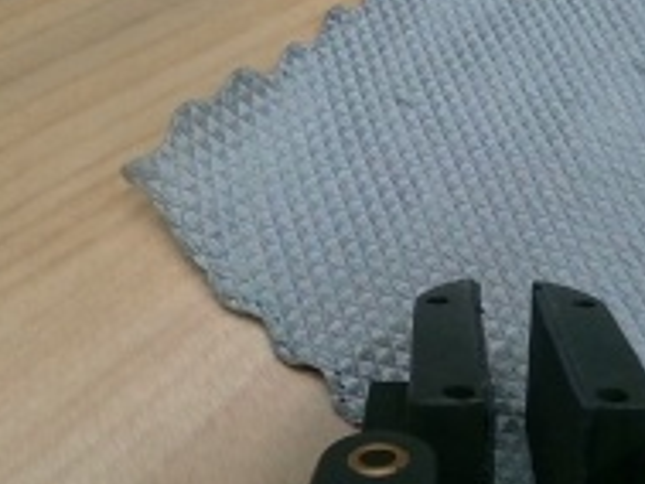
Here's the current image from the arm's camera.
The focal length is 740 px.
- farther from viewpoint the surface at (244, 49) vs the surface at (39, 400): The surface at (244, 49)
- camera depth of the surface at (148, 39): 6.1 inches
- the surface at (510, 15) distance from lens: 5.9 inches
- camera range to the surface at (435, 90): 5.3 inches
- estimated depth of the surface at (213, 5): 6.2 inches
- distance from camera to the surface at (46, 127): 5.6 inches
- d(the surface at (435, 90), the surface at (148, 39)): 2.3 inches
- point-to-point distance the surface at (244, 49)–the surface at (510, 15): 2.1 inches
